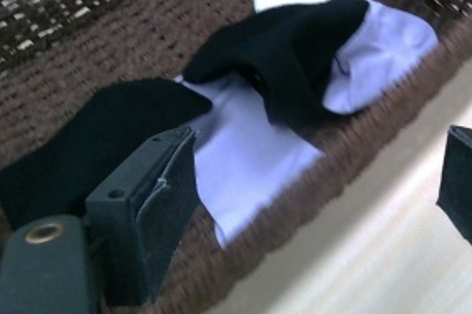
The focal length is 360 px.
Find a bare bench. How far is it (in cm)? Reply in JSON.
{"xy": [464, 258], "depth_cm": 24.1}
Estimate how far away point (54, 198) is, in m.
0.22
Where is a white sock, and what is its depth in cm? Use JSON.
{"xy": [243, 147], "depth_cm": 26.2}
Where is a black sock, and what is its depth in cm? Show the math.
Pixel: (88, 143)
Edge pixels: (7, 219), (175, 84)
Apparent size = √((175 - 7)² + (219 - 84)²) = 216 px
Physical size ≈ 13.7 cm
Depth = focal length × physical size / apparent size = 360 × 13.7 / 216 = 22.8 cm
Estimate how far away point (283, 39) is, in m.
0.22
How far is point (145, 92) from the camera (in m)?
0.25
